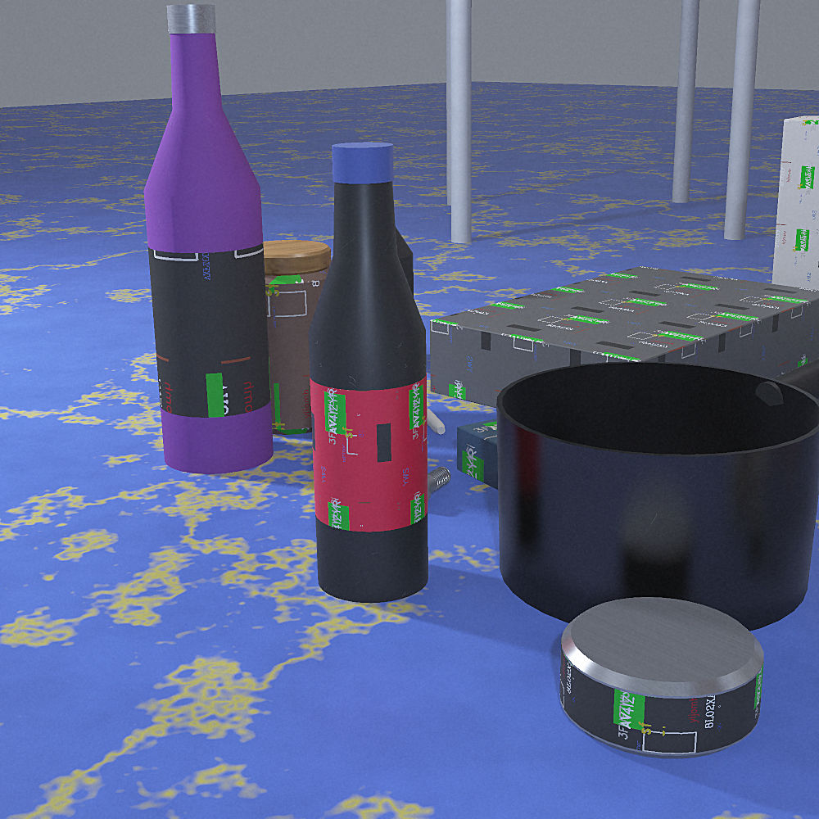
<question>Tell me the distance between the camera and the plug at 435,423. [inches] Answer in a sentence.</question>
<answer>The plug at 435,423 lies at roughly 35.6 in from the camera.</answer>
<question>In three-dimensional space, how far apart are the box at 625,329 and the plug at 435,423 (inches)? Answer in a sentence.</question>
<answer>The segment joining the box at 625,329 and the plug at 435,423 has a length of 6.7 in.</answer>
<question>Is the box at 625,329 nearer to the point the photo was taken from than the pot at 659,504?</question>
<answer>nope</answer>
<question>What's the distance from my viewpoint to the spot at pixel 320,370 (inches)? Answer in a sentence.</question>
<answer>The spot at pixel 320,370 appears at a camera distance of 24.2 in.</answer>
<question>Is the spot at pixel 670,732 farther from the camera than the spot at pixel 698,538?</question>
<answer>nope</answer>
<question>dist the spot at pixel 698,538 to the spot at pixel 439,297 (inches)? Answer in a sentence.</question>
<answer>The estimated distance from the spot at pixel 439,297 to the spot at pixel 698,538 is 32.0 in.</answer>
